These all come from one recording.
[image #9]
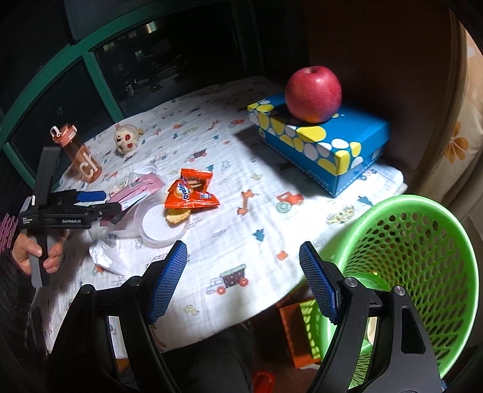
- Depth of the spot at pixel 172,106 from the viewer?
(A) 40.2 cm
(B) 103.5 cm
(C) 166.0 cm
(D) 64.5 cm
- D
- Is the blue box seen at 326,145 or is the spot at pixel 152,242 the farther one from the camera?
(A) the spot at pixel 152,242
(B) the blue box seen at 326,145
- A
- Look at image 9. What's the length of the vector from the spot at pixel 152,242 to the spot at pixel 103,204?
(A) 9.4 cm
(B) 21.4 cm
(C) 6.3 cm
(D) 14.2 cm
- A
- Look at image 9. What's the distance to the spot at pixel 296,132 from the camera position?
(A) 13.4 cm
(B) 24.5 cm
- B
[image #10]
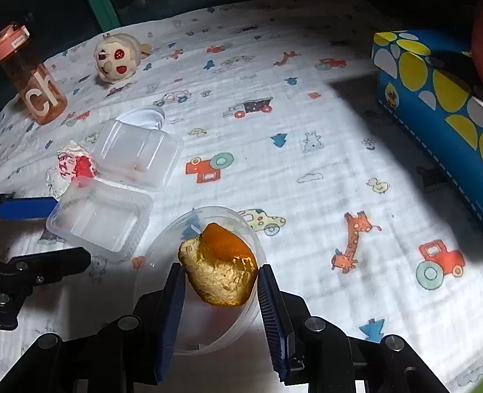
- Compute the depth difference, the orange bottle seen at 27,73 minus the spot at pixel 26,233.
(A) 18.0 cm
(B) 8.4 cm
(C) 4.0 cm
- B
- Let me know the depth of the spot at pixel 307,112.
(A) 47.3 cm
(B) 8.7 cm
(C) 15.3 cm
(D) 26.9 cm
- D
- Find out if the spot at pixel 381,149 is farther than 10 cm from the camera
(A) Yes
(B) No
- A
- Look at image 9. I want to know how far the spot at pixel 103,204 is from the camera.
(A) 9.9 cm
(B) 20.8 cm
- B
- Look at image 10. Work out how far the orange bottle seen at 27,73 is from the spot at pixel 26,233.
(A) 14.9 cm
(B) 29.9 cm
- B
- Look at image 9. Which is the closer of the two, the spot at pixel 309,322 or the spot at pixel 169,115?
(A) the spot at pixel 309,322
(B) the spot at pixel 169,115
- A
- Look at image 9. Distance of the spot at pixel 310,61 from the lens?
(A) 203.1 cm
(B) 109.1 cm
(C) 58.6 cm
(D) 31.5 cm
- D
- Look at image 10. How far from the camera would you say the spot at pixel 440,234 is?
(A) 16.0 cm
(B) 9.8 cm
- A
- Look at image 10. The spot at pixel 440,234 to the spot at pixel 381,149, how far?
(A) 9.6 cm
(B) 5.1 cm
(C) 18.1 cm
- A
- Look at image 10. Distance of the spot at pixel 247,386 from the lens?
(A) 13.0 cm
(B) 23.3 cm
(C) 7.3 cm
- A
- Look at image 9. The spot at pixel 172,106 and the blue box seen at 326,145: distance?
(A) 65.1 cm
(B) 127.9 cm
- A
